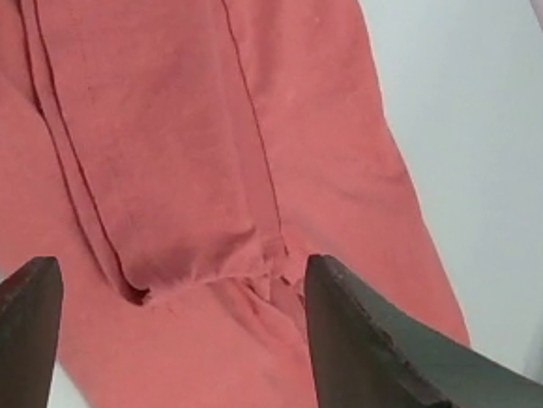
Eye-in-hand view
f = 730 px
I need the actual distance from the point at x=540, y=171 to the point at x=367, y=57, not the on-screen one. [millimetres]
I'd say 300 mm.

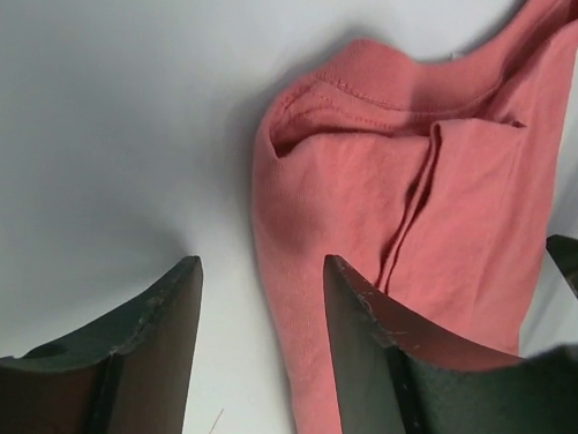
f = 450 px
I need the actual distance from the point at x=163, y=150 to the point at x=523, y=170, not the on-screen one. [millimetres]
I'd say 236 mm.

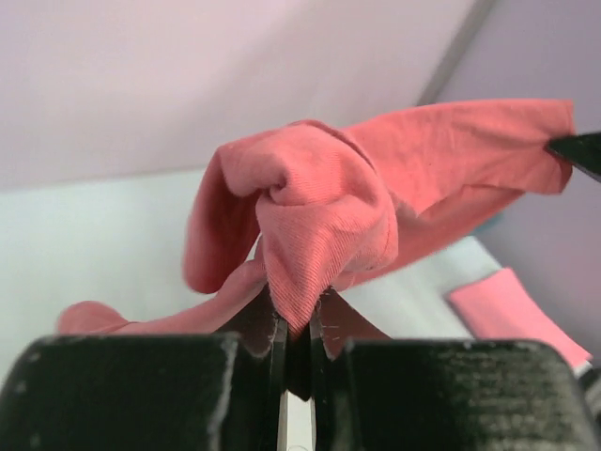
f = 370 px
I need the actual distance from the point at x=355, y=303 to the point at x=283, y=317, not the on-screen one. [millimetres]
I'd say 598 mm.

